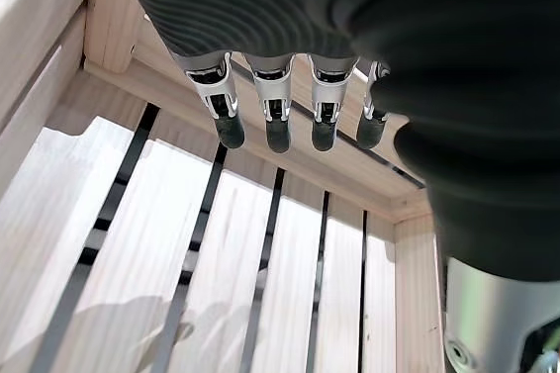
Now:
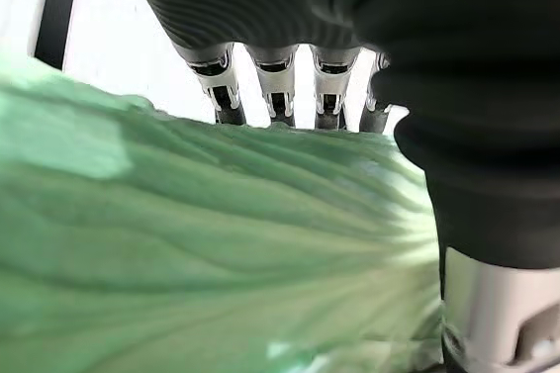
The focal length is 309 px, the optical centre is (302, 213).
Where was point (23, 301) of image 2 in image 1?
out of view
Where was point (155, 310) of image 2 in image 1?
out of view
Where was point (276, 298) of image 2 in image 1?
out of view
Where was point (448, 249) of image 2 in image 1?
on the gripper
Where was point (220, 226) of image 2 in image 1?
out of view
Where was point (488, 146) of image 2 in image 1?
on the gripper
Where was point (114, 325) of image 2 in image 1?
out of view
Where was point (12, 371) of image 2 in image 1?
out of view
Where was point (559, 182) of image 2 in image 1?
on the gripper
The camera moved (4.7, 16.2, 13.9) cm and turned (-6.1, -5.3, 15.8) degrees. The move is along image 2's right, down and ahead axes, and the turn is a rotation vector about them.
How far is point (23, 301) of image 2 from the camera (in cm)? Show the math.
Match in image 1: out of view, so can't triangulate
Depth: about 6.7 cm
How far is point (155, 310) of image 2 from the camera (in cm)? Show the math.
Match in image 1: out of view, so can't triangulate
Depth: about 7.6 cm
